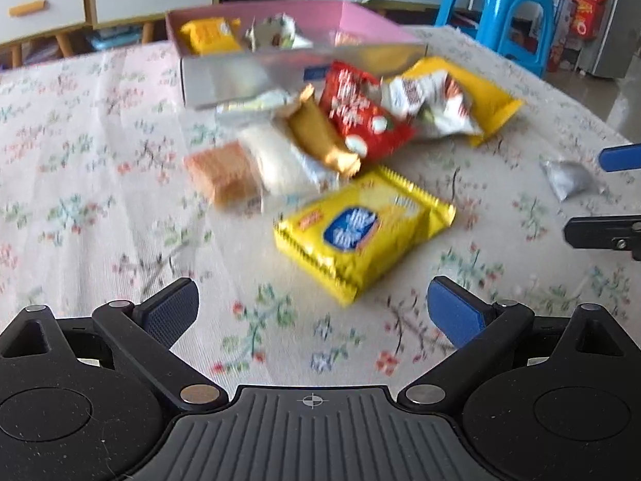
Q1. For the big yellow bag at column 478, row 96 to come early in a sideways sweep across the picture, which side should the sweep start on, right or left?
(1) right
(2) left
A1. (1)

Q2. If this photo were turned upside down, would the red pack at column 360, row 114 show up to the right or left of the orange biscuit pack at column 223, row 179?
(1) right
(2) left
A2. (2)

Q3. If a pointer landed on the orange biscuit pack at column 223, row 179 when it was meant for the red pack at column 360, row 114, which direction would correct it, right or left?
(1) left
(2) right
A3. (2)

